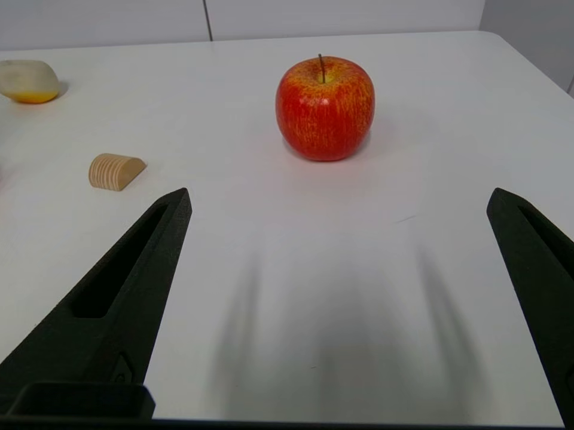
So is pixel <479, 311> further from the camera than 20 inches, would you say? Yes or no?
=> No
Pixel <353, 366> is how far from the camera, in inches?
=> 7.2 inches
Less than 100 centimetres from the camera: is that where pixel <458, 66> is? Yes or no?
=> Yes
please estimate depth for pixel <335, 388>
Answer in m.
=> 0.175 metres
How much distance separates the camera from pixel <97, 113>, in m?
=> 0.423 metres
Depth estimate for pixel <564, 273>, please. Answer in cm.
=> 8.5 centimetres
